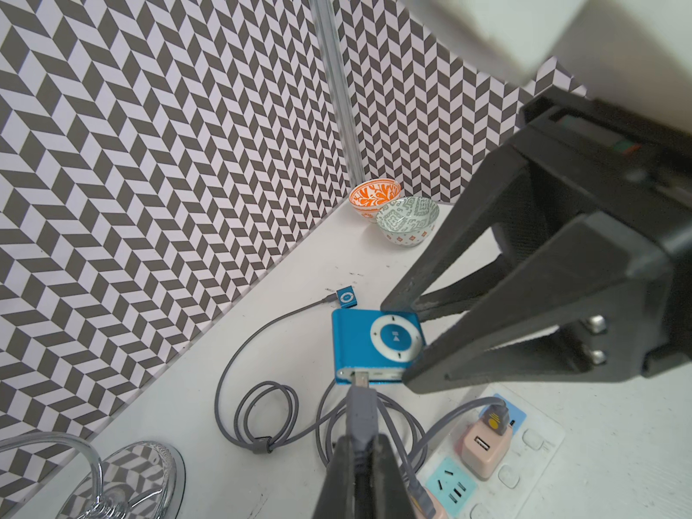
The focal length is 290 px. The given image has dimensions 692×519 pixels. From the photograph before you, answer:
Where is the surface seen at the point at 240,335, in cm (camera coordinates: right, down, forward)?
(-17.7, 12.4, 48.6)

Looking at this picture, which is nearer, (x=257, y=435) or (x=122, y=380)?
(x=257, y=435)

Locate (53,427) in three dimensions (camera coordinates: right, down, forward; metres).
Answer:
(-0.404, 0.216, 0.391)

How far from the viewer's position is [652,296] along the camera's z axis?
2.72 inches

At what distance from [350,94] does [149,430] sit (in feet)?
2.391

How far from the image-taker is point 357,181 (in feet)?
2.634

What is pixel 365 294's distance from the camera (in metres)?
0.490

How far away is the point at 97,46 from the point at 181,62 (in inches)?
3.84

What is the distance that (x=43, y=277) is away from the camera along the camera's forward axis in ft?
1.194

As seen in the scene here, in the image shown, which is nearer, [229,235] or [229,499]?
[229,499]

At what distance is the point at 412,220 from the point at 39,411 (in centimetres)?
63.7

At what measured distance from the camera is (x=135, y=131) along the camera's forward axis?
415 millimetres

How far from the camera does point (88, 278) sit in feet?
1.307

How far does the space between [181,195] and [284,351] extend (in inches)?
11.27

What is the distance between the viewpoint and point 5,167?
0.328 m

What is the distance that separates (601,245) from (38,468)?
0.627 metres

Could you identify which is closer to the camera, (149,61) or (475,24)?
(475,24)

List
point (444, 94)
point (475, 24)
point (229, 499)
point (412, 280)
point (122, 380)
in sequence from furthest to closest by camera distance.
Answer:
1. point (444, 94)
2. point (122, 380)
3. point (229, 499)
4. point (412, 280)
5. point (475, 24)

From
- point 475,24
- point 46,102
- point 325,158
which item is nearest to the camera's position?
point 475,24

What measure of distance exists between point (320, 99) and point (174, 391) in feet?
1.990

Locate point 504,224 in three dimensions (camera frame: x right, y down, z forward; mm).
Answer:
(58, -12, 107)

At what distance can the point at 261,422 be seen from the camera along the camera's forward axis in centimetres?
36.4

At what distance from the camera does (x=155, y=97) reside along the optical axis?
1.392 ft
